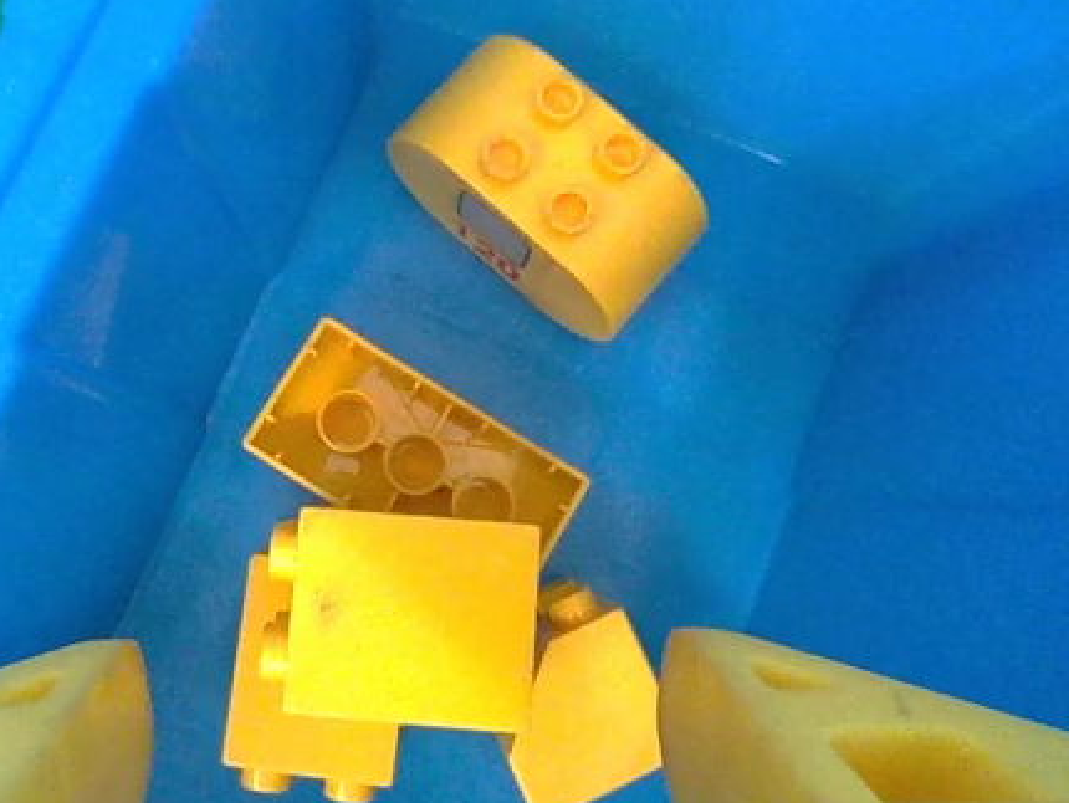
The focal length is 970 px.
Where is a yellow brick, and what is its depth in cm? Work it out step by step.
Position in the image: (411, 622)
Edge pixels: (293, 610), (533, 629)
Size in pixels = sqrt((533 - 293)^2 + (629 - 610)^2) = 241 px
True size: about 3.7 cm
Depth = focal length * true size / size in pixels = 970 * 3.7 / 241 = 14.9 cm
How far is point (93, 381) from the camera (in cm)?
14.0
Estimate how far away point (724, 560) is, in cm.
21.5
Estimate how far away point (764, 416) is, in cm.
22.1
